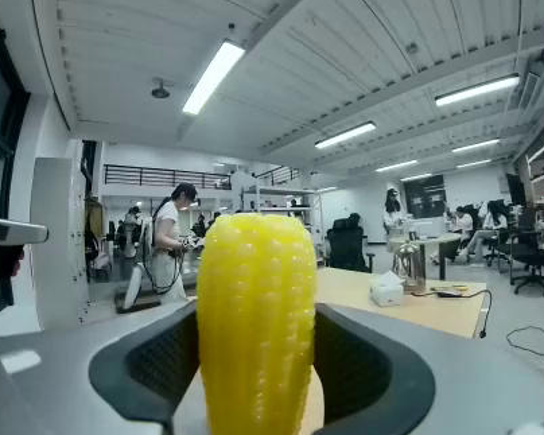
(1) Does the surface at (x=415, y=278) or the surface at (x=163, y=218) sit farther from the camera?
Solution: The surface at (x=163, y=218)
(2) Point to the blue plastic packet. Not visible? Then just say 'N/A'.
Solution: N/A
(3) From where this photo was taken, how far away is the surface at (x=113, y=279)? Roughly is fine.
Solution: 9 feet
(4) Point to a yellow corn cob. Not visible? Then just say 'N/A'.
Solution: (x=255, y=342)
